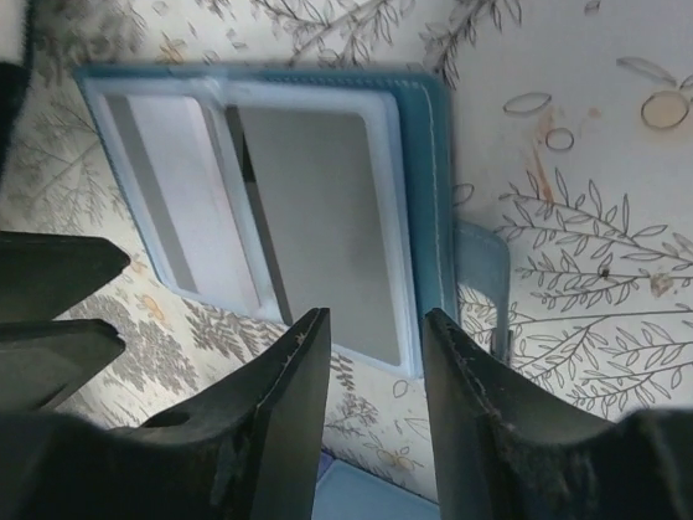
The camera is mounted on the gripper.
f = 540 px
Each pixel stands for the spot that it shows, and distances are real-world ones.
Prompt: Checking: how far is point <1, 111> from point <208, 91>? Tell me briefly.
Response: Somewhere around 3.2 in.

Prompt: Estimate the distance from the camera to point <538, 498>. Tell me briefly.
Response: I'd estimate 1.9 in.

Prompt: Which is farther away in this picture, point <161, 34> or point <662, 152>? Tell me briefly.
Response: Probably point <161, 34>.

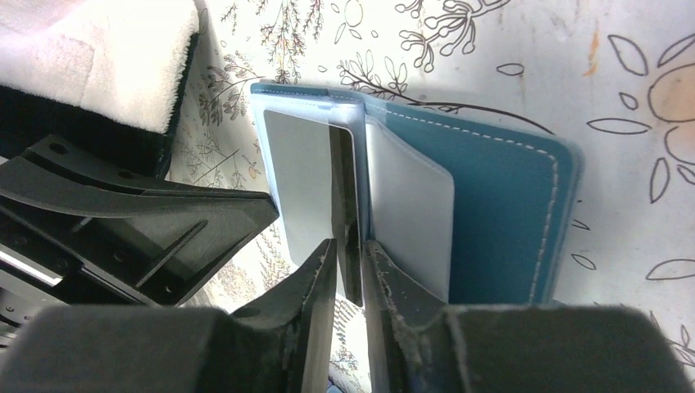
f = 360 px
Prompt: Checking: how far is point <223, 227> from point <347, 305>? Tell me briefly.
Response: Somewhere around 3.2 in.

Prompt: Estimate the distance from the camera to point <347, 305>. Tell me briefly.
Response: I'd estimate 7.9 in.

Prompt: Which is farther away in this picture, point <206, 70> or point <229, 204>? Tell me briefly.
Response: Probably point <206, 70>.

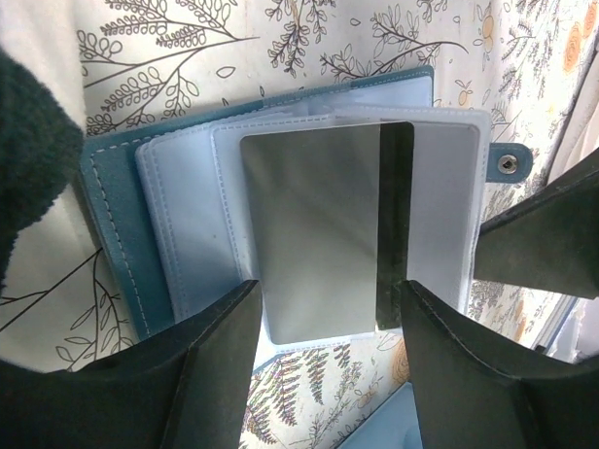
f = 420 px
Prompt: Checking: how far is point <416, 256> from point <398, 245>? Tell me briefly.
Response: Somewhere around 0.3 in.

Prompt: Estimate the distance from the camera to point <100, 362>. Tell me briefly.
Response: I'd estimate 3.0 in.

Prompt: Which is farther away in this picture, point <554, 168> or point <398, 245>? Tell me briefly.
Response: Probably point <554, 168>.

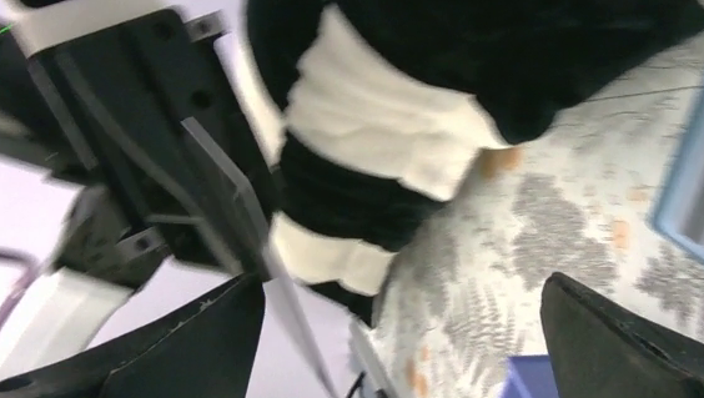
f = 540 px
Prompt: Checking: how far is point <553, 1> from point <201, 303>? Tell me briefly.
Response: Somewhere around 7.6 in.

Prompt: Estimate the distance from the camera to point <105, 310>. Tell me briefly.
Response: I'd estimate 14.8 in.

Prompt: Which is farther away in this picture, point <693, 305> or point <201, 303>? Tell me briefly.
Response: Probably point <693, 305>.

